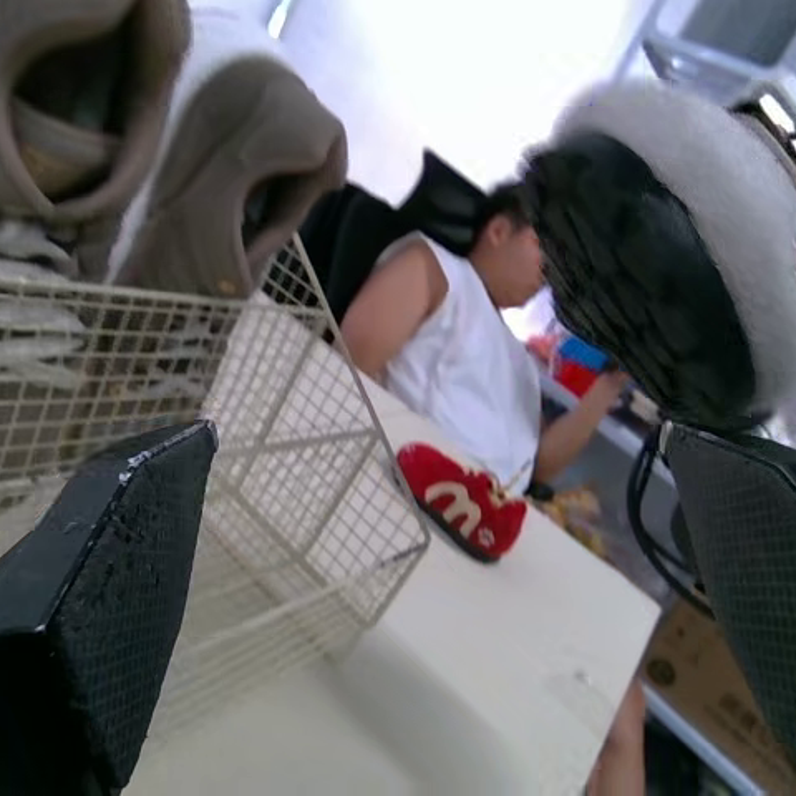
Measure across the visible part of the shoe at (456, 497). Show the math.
Actual span ≈ 6.6 cm
Endpoints: (436, 523), (477, 471)
Span in pixels = √((477 - 436)² + (523 - 471)²) = 66 px
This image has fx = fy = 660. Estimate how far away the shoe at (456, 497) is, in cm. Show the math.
Depth = focal length × actual span / span in pixels = 660 × 6.6 / 66 = 66.0 cm
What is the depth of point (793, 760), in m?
0.071
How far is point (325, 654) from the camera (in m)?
0.426
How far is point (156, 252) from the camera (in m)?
0.314
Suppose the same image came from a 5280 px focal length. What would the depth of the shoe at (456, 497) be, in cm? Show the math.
Depth = focal length × actual span / span in pixels = 5280 × 6.6 / 66 = 528.0 cm
